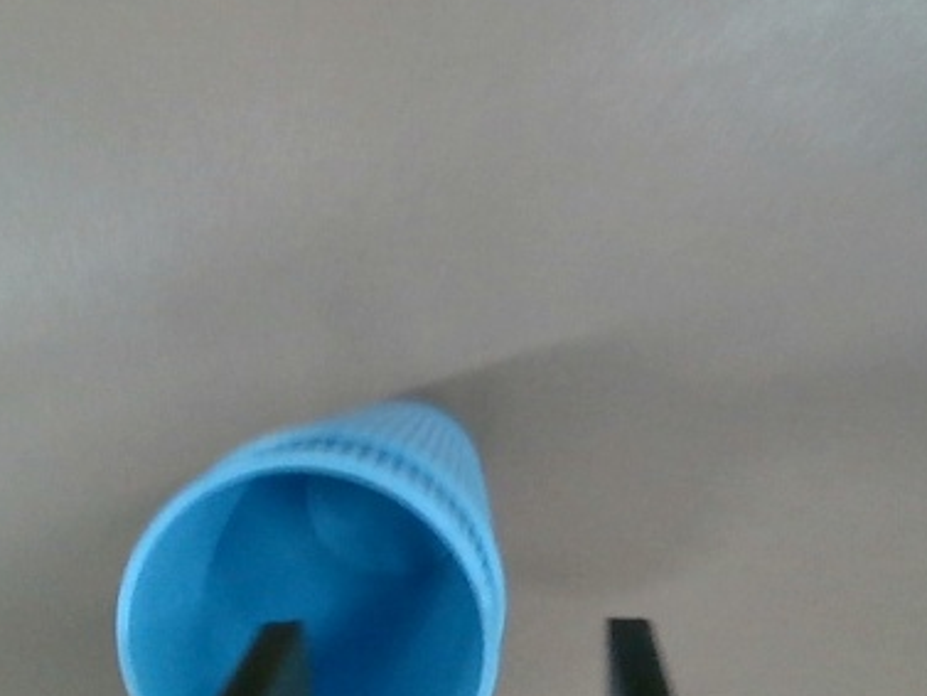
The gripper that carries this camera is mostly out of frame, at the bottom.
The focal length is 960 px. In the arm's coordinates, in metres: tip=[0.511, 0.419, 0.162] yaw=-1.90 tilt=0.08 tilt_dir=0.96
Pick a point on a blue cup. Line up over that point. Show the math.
Blue cup: at (345, 525)
Going straight down, the gripper lands at: (480, 577)
Offset right in the image: about -0.054 m
Offset up in the image: about -0.018 m, ignoring height (the point only appears above the landing spot because of the viewpoint)
Image right, in the arm's axes = (cos(yaw), sin(yaw)) = (cos(-1.90), sin(-1.90)) = (-0.323, -0.946)
Image up, in the arm's axes = (-sin(yaw), cos(yaw)) = (0.946, -0.323)
Move = offset right * image right + offset up * image up = -0.054 * (-0.323, -0.946) + (-0.018) * (0.946, -0.323) = (0.000, 0.057) m
Target = tip + move = (0.511, 0.419) + (0.000, 0.057) = (0.511, 0.476) m
Length of the move = sqrt(0.000^2 + 0.057^2) = 0.057 m
Already lined up (within 0.02 m)? 0.057 >= 0.02, so no
